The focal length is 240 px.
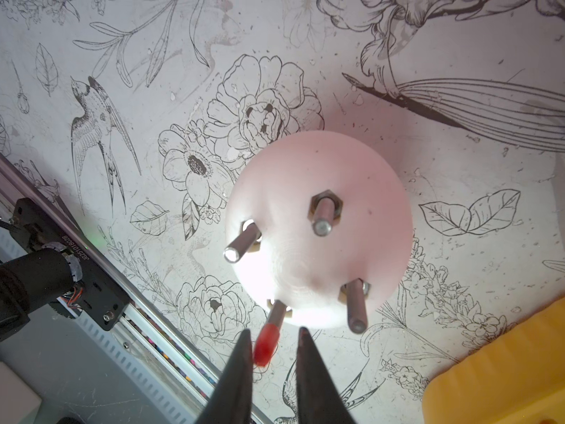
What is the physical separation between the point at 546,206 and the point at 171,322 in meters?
0.387

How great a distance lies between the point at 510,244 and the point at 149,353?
1.382 ft

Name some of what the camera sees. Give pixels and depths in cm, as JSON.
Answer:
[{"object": "red cap", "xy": [265, 346], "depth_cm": 9.6}]

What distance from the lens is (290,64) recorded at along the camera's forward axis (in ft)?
0.647

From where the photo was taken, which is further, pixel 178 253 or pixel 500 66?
pixel 178 253

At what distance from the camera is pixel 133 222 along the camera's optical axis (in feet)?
0.920

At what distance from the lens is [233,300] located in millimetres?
274

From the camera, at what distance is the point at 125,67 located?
0.232 meters

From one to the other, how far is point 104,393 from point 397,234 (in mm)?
508

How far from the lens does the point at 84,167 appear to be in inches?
10.91

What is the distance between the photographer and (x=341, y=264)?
0.353 feet

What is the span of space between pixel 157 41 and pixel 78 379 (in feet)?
1.638

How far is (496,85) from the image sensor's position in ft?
0.565

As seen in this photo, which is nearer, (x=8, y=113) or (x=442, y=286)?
(x=442, y=286)

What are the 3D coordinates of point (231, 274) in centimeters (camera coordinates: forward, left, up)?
(26.6, 5.8, -6.5)

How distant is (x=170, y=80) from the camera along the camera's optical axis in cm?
22.4

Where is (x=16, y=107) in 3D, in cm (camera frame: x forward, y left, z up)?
(27.9, 33.1, 12.0)

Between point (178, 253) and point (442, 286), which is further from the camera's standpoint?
point (178, 253)
